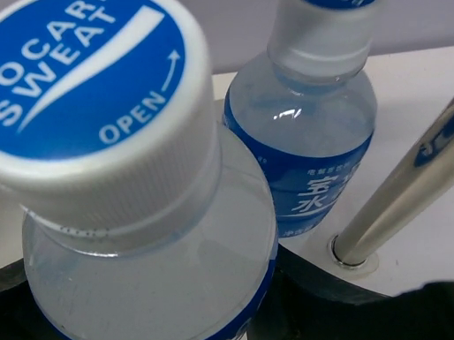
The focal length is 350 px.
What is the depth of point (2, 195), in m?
0.30
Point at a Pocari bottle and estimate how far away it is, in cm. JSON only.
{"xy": [151, 273], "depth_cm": 7.1}
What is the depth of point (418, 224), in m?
0.34
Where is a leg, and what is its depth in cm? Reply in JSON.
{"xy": [397, 185], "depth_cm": 18.1}
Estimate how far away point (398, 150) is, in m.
0.39
